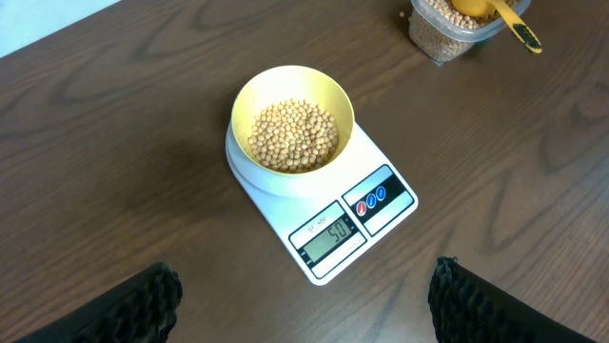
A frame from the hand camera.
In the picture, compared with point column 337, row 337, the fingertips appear higher.
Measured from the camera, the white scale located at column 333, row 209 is 33.7 cm away.
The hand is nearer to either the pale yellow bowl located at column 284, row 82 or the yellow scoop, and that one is the pale yellow bowl.
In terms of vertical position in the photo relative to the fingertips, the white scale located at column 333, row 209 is further up.
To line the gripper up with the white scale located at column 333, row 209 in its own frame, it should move 2.8 cm right and 11.2 cm down.
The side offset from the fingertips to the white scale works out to 2.8 cm right.
